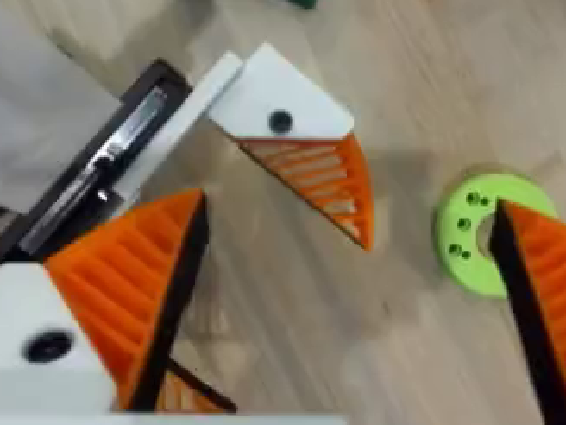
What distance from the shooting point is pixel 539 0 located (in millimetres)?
436

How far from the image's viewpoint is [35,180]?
23.3 centimetres

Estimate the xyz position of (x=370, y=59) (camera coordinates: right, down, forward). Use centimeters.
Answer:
(6.2, -10.8, 43.8)

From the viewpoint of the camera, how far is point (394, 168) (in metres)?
0.447

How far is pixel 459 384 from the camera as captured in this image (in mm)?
466

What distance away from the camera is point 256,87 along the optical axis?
0.262 meters

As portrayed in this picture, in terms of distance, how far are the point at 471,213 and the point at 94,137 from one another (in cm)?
28.0

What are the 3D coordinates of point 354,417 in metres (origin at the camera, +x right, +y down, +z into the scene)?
(0.053, 0.149, 0.467)

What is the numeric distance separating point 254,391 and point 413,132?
0.713ft

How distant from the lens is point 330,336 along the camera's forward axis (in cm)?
46.0

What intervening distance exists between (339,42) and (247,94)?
0.196 m

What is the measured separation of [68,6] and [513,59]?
1.026ft

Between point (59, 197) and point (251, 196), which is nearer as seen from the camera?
point (59, 197)

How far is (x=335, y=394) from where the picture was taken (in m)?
0.465

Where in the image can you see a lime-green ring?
[482,232]

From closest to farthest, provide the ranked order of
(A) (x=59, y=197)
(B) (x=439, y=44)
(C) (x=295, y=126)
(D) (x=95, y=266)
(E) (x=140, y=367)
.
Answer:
1. (E) (x=140, y=367)
2. (D) (x=95, y=266)
3. (A) (x=59, y=197)
4. (C) (x=295, y=126)
5. (B) (x=439, y=44)

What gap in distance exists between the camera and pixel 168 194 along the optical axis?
44.5 centimetres

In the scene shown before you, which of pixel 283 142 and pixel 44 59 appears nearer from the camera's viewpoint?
pixel 44 59
